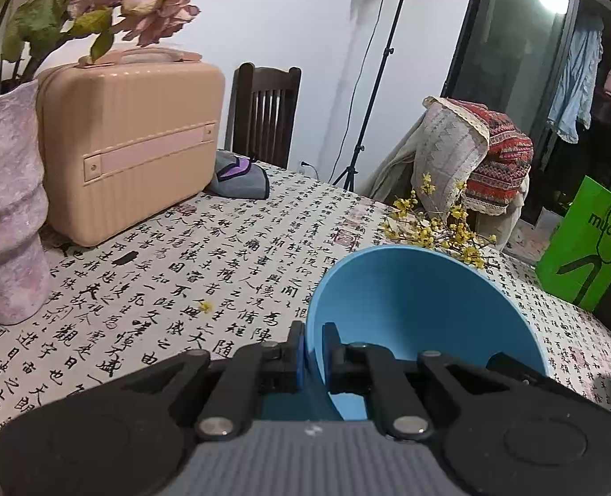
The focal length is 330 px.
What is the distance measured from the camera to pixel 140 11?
0.189 meters

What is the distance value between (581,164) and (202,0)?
11.064 ft

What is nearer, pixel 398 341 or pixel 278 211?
pixel 398 341

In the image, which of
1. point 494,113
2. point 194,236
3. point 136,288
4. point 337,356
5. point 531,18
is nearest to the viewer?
point 337,356

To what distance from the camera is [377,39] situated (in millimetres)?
1482

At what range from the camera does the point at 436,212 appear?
1.027 metres

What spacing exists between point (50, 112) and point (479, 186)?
1209 millimetres

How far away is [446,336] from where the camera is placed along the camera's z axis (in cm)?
20.8

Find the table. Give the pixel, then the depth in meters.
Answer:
(238, 254), 0.466 meters

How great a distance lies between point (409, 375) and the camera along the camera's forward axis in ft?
0.286

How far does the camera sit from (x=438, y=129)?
1055 mm

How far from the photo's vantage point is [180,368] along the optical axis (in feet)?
0.268

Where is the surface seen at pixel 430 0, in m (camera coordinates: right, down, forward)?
(0.675, -1.367, 1.353)

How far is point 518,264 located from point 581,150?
2779 mm

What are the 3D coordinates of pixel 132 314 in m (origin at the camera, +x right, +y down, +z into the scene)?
(-0.190, 0.073, 0.325)

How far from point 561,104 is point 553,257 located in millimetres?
2225

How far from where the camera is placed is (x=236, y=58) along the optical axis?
30.53 inches

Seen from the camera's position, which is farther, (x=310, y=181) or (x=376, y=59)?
(x=376, y=59)
